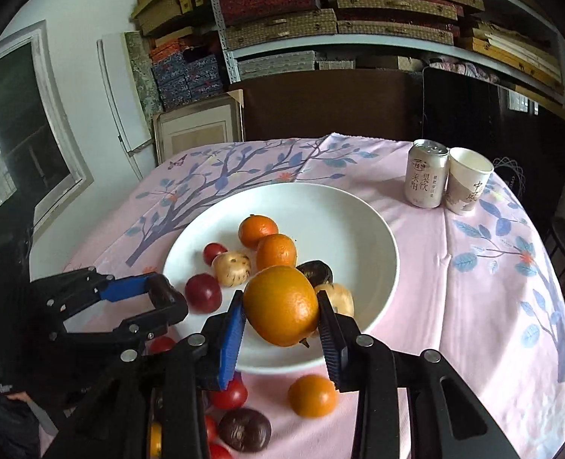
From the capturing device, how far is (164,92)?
1.201 metres

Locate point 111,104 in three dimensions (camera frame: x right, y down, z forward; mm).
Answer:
(-998, -749, 940)

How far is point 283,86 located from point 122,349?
3.757 ft

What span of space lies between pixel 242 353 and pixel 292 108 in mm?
1081

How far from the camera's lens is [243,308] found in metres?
0.109

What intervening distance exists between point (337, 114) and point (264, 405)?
108.2 centimetres

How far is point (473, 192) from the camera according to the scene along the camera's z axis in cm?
23.7

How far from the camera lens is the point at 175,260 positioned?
0.255 m

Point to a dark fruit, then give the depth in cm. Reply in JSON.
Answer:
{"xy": [244, 430], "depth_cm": 12.4}

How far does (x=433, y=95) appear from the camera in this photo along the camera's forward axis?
67.2 cm

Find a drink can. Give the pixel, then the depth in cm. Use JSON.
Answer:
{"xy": [427, 178], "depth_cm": 26.6}

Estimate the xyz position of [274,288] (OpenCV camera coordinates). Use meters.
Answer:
(-0.004, 0.027, 0.103)

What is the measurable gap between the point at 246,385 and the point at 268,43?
3.993ft

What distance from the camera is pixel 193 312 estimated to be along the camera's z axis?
0.214 meters

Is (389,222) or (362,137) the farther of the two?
(362,137)

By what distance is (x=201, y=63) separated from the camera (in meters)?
1.032

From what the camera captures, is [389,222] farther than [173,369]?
Yes

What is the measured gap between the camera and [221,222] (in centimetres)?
31.4

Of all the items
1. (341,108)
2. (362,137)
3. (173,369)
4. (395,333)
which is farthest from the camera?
(341,108)
